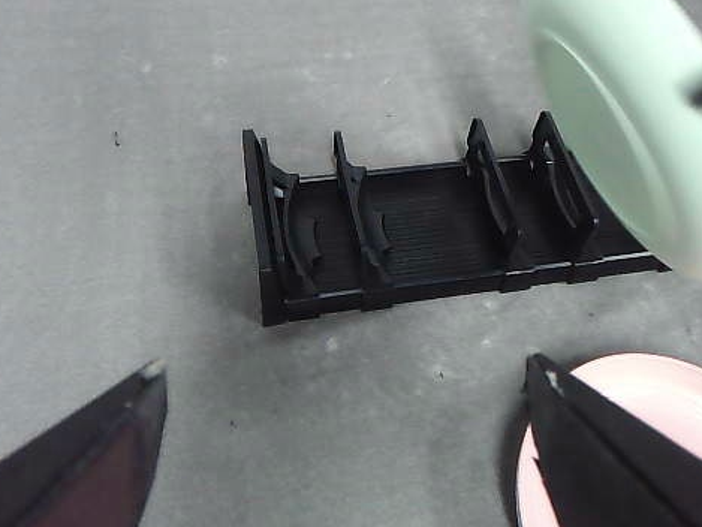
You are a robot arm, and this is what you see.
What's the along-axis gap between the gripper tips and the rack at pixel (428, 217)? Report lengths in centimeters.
40cm.
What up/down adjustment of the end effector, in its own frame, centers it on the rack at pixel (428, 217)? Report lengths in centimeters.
12cm down.
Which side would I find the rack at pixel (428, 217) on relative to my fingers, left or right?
Right.
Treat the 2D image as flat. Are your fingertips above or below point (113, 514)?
Above.
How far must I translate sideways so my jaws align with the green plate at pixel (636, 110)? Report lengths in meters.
0.11m to the right.
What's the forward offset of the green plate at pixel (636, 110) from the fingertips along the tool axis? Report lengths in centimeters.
15cm.
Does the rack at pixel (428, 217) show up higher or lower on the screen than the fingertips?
Higher.
